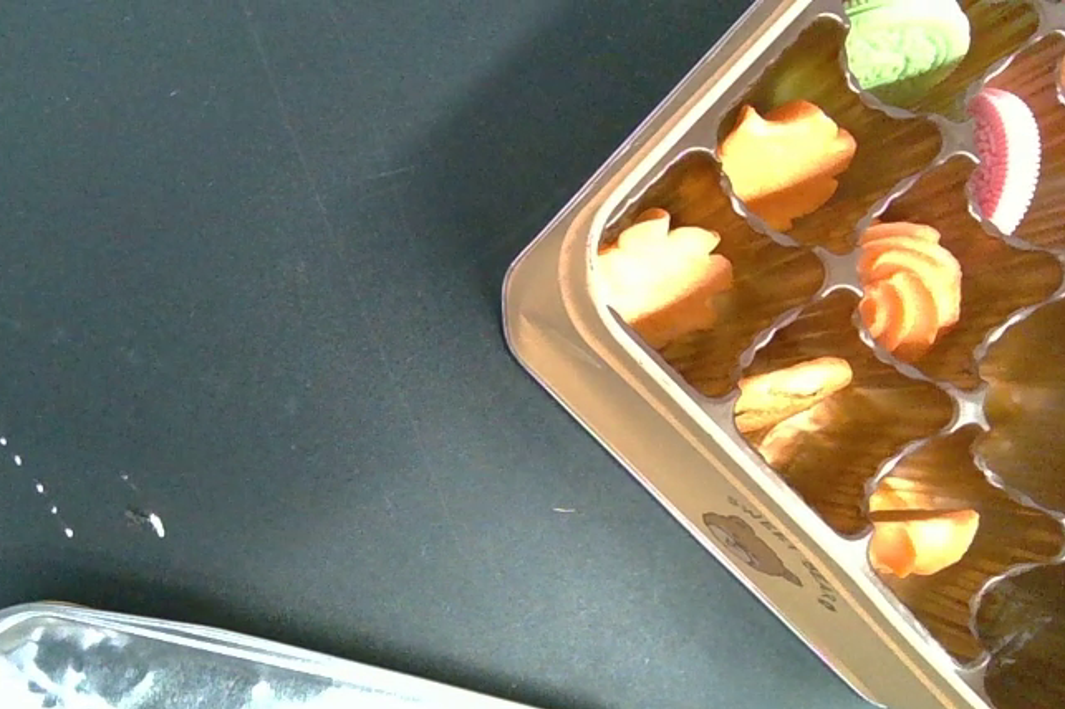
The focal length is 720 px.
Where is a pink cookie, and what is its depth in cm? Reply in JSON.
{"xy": [1007, 133], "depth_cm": 17.0}
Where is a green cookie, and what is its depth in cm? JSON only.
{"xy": [910, 37], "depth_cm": 16.9}
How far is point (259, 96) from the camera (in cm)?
18.3
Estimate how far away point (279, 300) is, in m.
0.18
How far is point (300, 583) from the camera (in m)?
0.18
